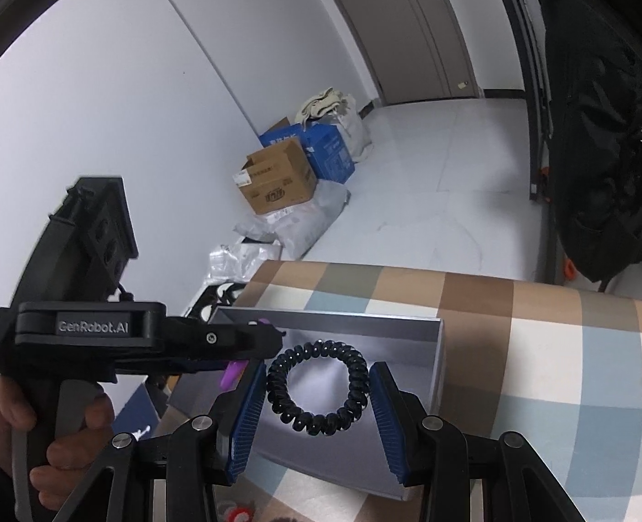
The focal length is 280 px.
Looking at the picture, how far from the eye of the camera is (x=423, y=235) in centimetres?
89.3

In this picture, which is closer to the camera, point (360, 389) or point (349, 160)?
point (360, 389)

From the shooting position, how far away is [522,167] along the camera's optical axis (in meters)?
0.93

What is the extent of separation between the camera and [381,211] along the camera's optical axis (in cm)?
107.6

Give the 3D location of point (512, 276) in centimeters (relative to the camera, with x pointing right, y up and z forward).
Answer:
(52.5, -2.6, 64.3)

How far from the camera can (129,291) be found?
81.0cm

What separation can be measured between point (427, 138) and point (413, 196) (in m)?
0.60

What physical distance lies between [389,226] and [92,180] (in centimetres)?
95.4

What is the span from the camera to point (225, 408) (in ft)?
0.26

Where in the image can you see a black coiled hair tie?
(317, 424)

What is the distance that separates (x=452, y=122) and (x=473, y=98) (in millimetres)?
611

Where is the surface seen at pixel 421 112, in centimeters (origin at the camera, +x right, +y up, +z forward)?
(72.5, 111.5, 177.5)

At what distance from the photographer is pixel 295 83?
141.0cm

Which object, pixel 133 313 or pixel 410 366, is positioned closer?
pixel 133 313

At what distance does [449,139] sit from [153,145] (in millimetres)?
1406

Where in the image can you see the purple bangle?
(233, 374)

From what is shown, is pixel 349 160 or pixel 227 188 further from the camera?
pixel 349 160

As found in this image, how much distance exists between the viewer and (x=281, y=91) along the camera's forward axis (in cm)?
133.5

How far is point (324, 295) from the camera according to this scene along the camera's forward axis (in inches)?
10.91
